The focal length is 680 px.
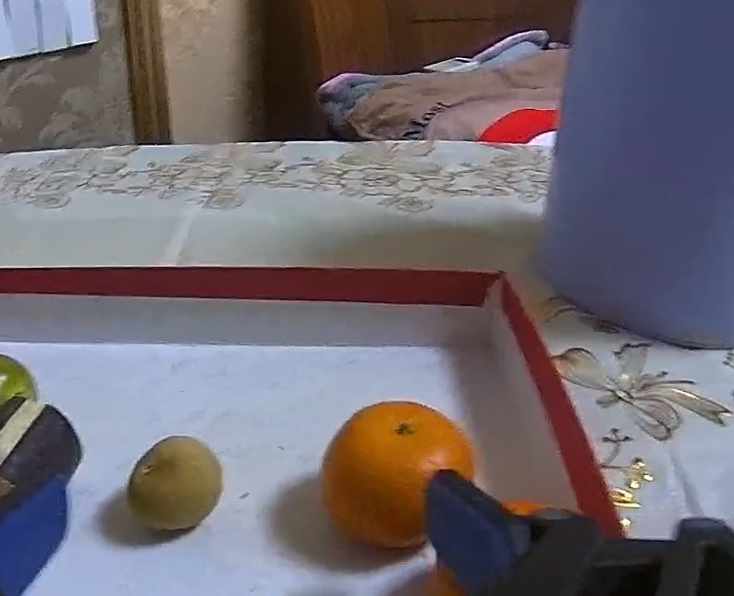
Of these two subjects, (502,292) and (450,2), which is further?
(450,2)

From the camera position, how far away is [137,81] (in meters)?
0.970

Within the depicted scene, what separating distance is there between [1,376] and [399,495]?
0.456ft

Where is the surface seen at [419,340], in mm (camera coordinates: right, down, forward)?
(22, 17, 286)

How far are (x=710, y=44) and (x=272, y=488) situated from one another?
0.255m

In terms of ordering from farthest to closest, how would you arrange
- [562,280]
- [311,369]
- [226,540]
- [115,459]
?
[562,280], [311,369], [115,459], [226,540]

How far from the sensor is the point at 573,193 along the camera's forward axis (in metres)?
0.334

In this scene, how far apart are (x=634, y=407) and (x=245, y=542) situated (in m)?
0.162

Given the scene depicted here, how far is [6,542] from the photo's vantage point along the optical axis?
94 mm

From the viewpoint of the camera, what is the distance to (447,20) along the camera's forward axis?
1349 millimetres

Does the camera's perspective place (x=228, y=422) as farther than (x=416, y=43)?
No

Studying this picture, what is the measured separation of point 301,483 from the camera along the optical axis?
0.216 meters

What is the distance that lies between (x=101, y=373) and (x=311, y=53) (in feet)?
3.086

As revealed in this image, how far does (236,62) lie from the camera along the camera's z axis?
1.133 meters

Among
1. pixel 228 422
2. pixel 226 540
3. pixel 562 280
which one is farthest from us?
pixel 562 280

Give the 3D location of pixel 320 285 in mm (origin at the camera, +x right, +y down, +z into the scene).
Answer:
(-19, -5, 278)

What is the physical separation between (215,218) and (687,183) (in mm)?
270

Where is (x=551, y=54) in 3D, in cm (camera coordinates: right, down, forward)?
(41.8, -52.5, 141.2)

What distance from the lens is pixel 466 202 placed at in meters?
0.451

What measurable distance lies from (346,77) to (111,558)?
1028 mm

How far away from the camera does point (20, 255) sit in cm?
35.8

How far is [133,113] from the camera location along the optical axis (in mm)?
987
